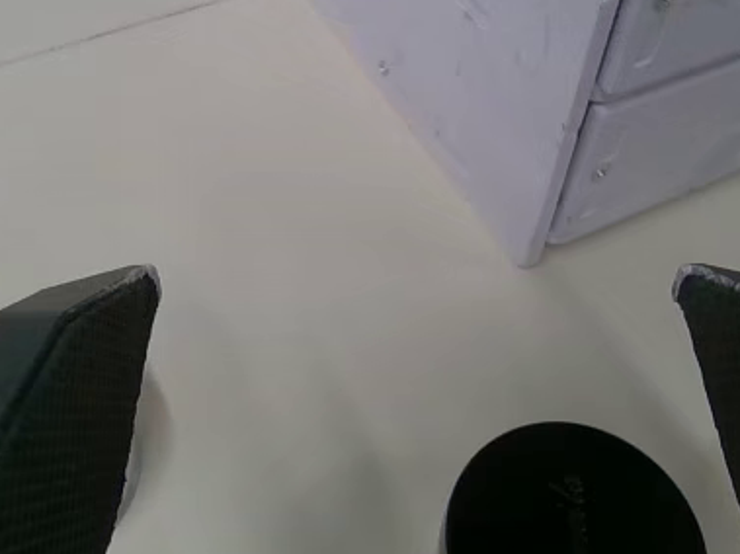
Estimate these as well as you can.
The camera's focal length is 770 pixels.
Query: What is the depth separation between point 4,463 and point 319,383, the farther of the two?
Result: 5.7 in
Query: I'd like the distance from the camera to point 561,116.
Result: 7.0 in
Query: How far do you reckon point 4,463 is from point 561,116?
Result: 5.9 in
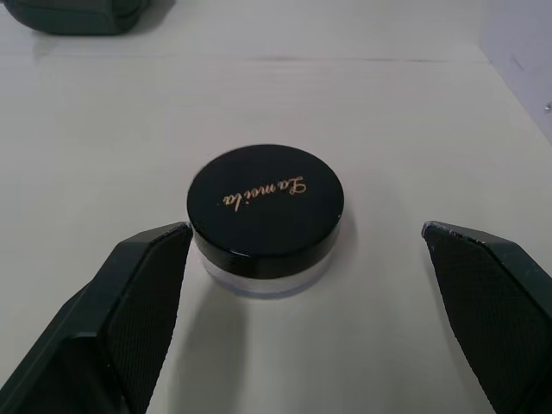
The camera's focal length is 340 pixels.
Query: What is the depth separation between point 214,335 and point 538,100, the farther of the two?
Result: 3.3 in
Query: I'd like the distance from the camera to point 524,81.
Result: 8.0 in
Query: How far do you reckon point 280,314 is from point 254,373?
Result: 0.8 in
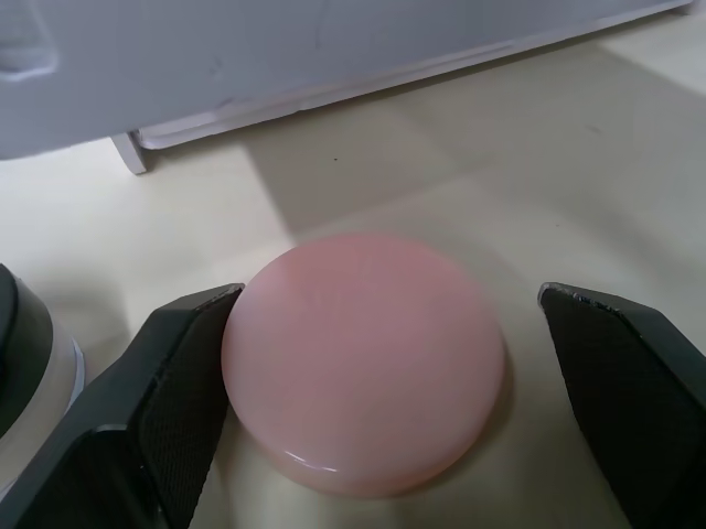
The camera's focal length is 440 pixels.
Query: I'd like the distance from the camera to point 498,486.
Result: 2.9 in
Query: How far do you reckon point 253,511 is from point 311,430?
Result: 0.7 in
